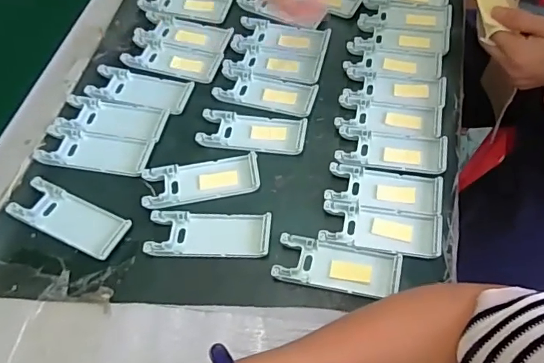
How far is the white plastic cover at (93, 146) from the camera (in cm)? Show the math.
Opposite edges: (37, 149), (140, 175)
Real span ≈ 10.2 cm
Span in the image = √((140 - 37)² + (175 - 149)²) = 106 px
Focal length ≈ 470 px
Distance from the camera = focal length × real span / span in the image = 470 × 10.2 / 106 = 45.2 cm
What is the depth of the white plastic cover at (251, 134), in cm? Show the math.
Opposite edges: (197, 133), (304, 143)
Real span ≈ 10.7 cm
Span in the image = √((304 - 197)² + (143 - 133)²) = 107 px
Distance from the camera = focal length × real span / span in the image = 470 × 10.7 / 107 = 47.0 cm
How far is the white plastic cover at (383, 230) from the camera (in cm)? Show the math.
Opposite edges: (325, 210), (442, 226)
Real span ≈ 10.5 cm
Span in the image = √((442 - 325)² + (226 - 210)²) = 118 px
Distance from the camera = focal length × real span / span in the image = 470 × 10.5 / 118 = 41.8 cm
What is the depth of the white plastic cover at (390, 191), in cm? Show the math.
Opposite edges: (325, 191), (441, 207)
Real span ≈ 10.9 cm
Span in the image = √((441 - 325)² + (207 - 191)²) = 117 px
Distance from the camera = focal length × real span / span in the image = 470 × 10.9 / 117 = 43.8 cm
